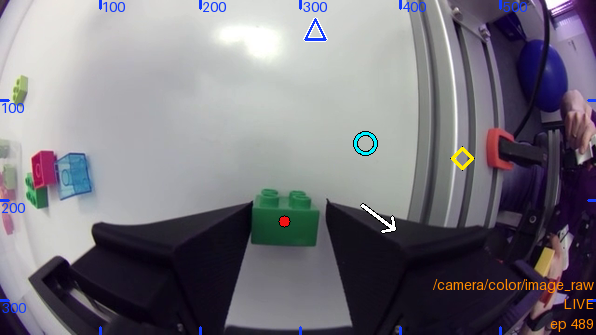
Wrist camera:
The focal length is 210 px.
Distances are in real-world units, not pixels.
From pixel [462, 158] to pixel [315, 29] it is 13.0 centimeters.
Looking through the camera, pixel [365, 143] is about 13.1 centimeters away.
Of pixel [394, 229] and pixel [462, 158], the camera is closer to pixel [394, 229].
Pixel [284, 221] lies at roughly 9.2 centimeters from the camera.
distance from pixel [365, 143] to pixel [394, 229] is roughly 8.2 centimeters
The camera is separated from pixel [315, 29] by 13.0 centimeters.
